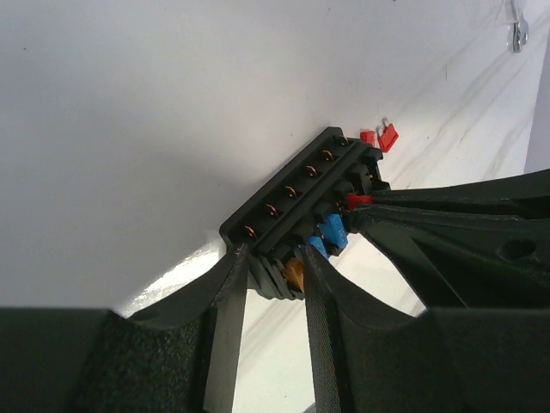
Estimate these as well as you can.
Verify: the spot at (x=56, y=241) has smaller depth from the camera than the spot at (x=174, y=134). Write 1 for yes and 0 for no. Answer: 1
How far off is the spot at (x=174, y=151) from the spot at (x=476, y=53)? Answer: I get 331 mm.
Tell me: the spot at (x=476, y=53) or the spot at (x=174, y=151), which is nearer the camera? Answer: Pretty sure it's the spot at (x=174, y=151).
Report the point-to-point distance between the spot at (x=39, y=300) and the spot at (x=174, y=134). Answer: Around 76 mm, point to point.
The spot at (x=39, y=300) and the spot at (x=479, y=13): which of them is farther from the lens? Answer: I'd go with the spot at (x=479, y=13).
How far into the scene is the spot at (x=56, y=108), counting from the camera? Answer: That's 107 mm.
